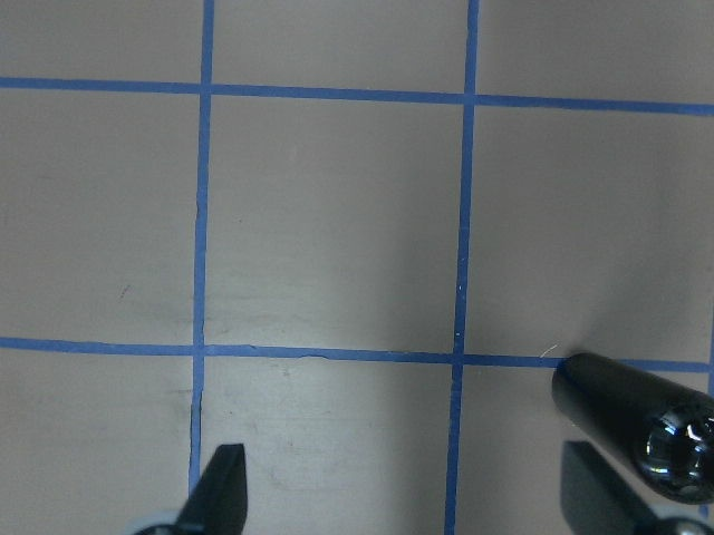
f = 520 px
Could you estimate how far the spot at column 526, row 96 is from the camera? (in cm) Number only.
47.1
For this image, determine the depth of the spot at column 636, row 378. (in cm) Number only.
38.4
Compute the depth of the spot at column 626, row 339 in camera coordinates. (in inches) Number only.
18.9
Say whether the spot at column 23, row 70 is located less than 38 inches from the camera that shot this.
Yes.
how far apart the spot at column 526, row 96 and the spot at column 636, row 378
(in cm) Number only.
26.0
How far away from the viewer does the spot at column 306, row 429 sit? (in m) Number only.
0.481
